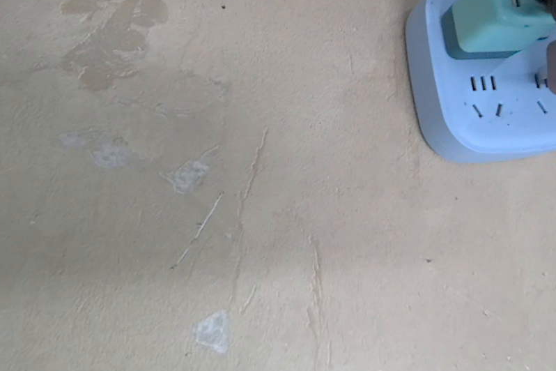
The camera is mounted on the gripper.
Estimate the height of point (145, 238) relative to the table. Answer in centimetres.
Approx. 0.0 cm
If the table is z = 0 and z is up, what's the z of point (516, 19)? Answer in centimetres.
Approx. 7.5 cm
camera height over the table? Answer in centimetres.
Approx. 24.0 cm
